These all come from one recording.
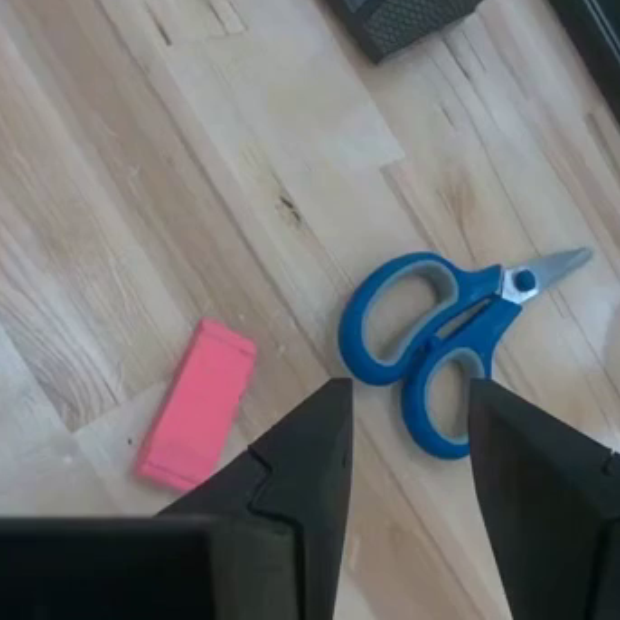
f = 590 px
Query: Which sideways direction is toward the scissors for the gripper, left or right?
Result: right
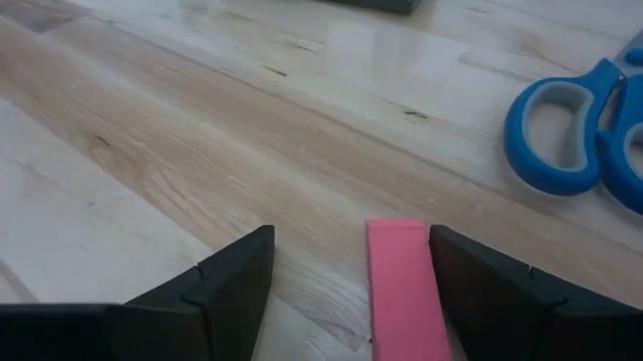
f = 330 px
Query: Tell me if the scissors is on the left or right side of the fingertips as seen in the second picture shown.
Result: right
